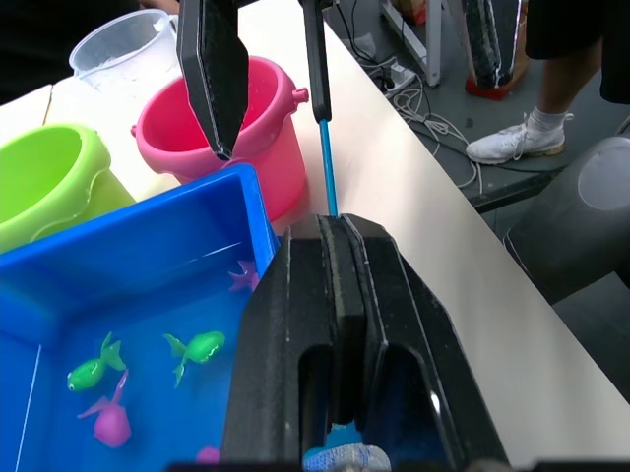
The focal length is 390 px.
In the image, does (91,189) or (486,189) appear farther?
(486,189)

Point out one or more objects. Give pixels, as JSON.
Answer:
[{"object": "pink bucket", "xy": [246, 138]}]

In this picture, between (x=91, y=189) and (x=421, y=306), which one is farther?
(x=91, y=189)

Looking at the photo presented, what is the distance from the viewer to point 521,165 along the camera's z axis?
1.042 metres

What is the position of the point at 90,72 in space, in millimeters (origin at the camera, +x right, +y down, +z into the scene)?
(-231, -167, 394)

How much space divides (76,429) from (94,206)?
13.9cm

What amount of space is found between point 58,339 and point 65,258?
0.209ft

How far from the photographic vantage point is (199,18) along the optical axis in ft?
0.376

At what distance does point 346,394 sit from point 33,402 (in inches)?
10.25

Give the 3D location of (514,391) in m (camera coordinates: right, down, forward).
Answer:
(0.101, 0.080, 0.195)

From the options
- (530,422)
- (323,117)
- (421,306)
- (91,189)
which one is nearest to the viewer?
(421,306)

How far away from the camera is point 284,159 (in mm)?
267

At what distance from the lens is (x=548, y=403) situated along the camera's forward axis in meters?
0.188

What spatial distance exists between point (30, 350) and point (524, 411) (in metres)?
0.293

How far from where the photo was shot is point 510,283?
0.228 meters

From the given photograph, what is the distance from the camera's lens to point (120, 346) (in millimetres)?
249

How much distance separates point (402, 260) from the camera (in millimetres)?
68

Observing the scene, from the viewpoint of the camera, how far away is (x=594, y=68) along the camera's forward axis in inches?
34.64
